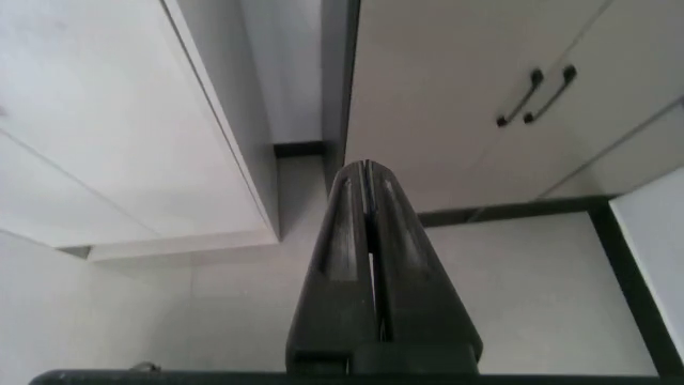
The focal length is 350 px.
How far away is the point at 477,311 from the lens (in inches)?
42.82

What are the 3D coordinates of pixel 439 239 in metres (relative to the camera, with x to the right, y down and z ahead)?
(0.333, 0.154, 1.150)

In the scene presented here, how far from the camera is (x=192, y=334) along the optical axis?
40.10 inches

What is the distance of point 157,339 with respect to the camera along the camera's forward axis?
3.294 feet

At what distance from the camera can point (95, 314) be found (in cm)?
101.1

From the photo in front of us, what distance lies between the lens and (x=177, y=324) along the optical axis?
1.023m

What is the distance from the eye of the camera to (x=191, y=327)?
1.024 meters

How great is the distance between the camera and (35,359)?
0.965 metres

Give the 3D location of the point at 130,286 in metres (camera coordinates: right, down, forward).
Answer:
(-0.628, 0.282, 1.045)

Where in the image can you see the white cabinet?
(96, 118)

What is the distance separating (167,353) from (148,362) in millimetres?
51

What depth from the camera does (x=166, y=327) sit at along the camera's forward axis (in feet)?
3.336
